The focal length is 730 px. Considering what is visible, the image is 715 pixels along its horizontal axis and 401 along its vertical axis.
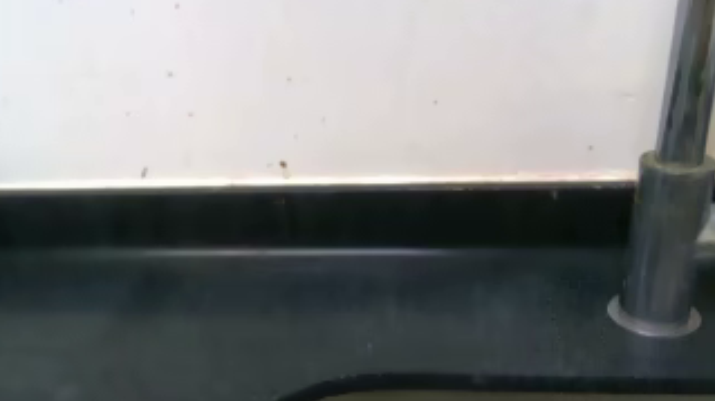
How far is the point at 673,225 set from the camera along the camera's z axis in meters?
0.362

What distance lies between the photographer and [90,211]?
1.594ft

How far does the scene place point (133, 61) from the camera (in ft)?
1.529

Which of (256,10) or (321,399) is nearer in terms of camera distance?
(321,399)

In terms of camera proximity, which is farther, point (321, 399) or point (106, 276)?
point (106, 276)

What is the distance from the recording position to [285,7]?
45.0 cm

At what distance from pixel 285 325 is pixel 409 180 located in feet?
0.440

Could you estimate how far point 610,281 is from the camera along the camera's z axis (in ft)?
1.386

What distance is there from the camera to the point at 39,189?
489mm

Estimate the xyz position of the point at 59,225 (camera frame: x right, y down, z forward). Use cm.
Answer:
(-20.4, 1.7, 49.0)

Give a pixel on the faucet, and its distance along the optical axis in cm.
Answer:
[704, 70], 35.4 cm

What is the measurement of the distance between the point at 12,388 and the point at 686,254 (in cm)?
34.7

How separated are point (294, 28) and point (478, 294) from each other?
19.5 centimetres

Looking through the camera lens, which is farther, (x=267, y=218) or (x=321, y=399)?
(x=267, y=218)

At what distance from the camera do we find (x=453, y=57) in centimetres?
45.4

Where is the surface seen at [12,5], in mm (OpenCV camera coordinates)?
(-217, -122, 458)

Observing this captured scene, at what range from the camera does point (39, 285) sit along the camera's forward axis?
0.452m

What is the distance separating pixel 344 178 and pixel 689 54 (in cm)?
21.5
